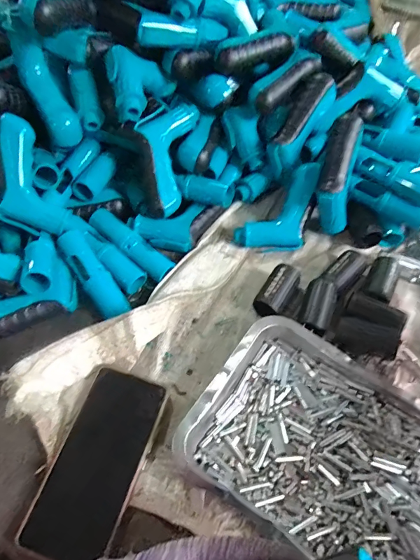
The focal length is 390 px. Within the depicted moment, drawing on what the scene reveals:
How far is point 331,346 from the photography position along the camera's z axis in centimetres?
40.6

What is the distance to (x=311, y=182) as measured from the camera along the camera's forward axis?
488 millimetres

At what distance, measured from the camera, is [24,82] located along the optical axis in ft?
1.508

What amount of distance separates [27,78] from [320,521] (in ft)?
1.790

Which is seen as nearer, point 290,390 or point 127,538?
point 127,538

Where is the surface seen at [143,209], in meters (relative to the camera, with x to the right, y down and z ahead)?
(-0.086, -0.091, 0.508)

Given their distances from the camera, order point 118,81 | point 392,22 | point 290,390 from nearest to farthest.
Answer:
point 290,390 → point 118,81 → point 392,22

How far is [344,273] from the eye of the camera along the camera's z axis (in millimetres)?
461

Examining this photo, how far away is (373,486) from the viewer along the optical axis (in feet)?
1.134

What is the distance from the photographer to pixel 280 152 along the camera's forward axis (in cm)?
49.9

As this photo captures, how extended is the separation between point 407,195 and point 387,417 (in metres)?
0.270

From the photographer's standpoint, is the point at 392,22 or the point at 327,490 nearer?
the point at 327,490

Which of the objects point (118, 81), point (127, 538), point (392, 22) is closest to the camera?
point (127, 538)

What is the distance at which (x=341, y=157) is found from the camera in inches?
18.51

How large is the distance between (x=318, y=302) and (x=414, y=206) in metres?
0.187

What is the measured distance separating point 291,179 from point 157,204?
0.180m

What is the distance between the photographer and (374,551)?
325 millimetres

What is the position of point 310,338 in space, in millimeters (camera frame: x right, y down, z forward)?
(104, 60, 407)

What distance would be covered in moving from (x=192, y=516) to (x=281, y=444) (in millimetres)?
100

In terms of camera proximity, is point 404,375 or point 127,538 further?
point 404,375

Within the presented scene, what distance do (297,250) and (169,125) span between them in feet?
0.731

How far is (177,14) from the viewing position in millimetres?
451

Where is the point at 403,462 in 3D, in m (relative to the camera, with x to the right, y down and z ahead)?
(0.173, 0.163, 0.352)
